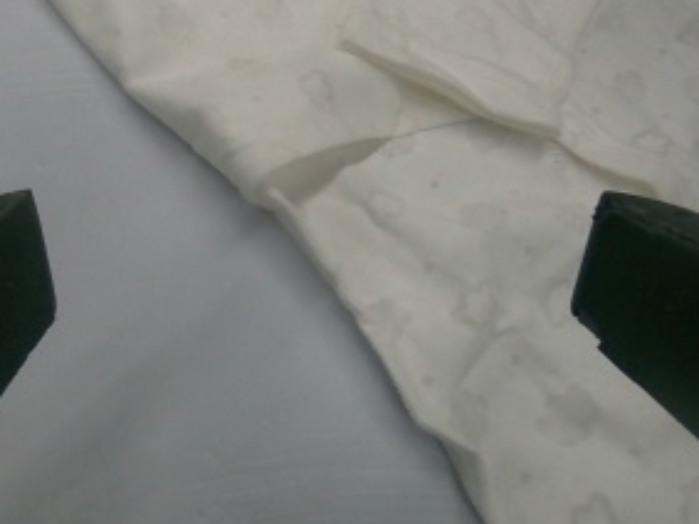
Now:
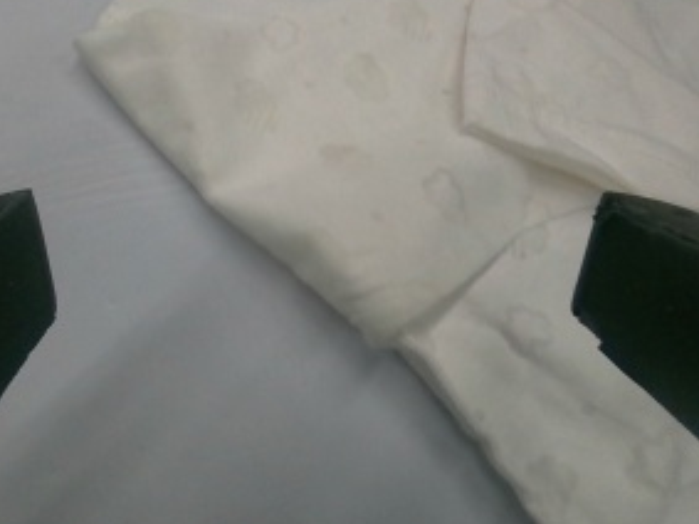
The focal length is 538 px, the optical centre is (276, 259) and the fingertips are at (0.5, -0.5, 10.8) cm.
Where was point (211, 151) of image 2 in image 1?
[133, 51]
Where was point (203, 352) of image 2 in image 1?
[112, 206]
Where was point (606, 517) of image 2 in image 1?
[431, 346]
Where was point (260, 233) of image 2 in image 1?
[165, 114]
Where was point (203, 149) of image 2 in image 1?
[126, 49]
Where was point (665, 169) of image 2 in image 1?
[510, 91]
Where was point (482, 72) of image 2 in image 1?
[364, 6]
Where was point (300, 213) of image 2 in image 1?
[196, 96]
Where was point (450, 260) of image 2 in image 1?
[312, 133]
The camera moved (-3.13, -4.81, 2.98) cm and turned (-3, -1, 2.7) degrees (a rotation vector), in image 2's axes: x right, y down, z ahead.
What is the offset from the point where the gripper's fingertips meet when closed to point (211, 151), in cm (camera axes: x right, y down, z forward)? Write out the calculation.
Same point in image 1: (133, 51)
Lens distortion: small
With the camera's turn undone = (133, 51) rotated by (3, 1, -2.7) degrees = (130, 26)
Shift in y = 26 - 151 = -125 px
Pixels from centre = 26 - 259 = -233 px
Depth = (focal length × move down - pixels from centre × move ahead) / shift = (538 × (-4.81) - (-233) × 2.98) / (-125) = (-2587.78 - (-694.34)) / (-125) = -1893.44 / (-125) = 15.1 cm
Right of the camera = (x - centre x) × depth / focal length = (211 - 276) × 15.1 / 538 = -1.8 cm
Down from the camera = (y - centre y) × depth / focal length = (151 - 259) × 15.1 / 538 = -3.0 cm
From the fingertips = (right, down, depth) - fingertips = (-1.8, -3.0, 15.1) - (0.5, -0.5, 10.8) = (-2.3, -2.5, 4.3) cm
Would the fingertips close on that exact spot? no
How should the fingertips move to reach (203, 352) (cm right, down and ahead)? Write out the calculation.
Same point in image 1: (112, 206)
Lens distortion: small
With the camera's turn undone = (112, 206) rotated by (3, 1, -2.7) degrees = (118, 185)
Shift in y = 185 - 352 = -167 px
Pixels from centre = 185 - 259 = -74 px
Depth = (focal length × move down - pixels from centre × move ahead) / shift = (538 × (-4.81) - (-74) × 2.98) / (-167) = (-2587.78 - (-220.52)) / (-167) = -2367.26 / (-167) = 14.2 cm
Right of the camera = (x - centre x) × depth / focal length = (203 - 276) × 14.2 / 538 = -1.9 cm
Down from the camera = (y - centre y) × depth / focal length = (352 - 259) × 14.2 / 538 = 2.5 cm
From the fingertips = (right, down, depth) - fingertips = (-1.9, 2.5, 14.2) - (0.5, -0.5, 10.8) = (-2.4, 3.0, 3.4) cm
Would the fingertips close on that exact spot? no
